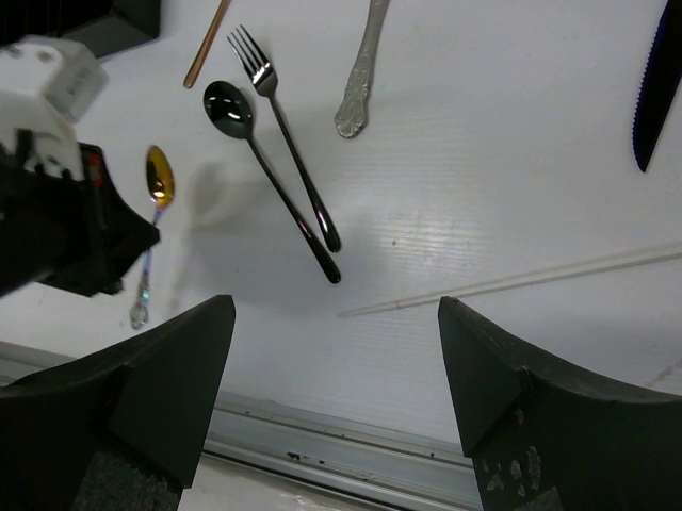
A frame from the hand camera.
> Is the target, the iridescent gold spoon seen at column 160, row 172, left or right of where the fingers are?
Left
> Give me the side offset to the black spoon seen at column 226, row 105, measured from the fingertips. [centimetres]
10.1 centimetres left
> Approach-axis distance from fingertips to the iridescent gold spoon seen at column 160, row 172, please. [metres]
0.199 metres
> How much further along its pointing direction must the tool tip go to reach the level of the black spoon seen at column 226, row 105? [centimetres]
24.1 centimetres
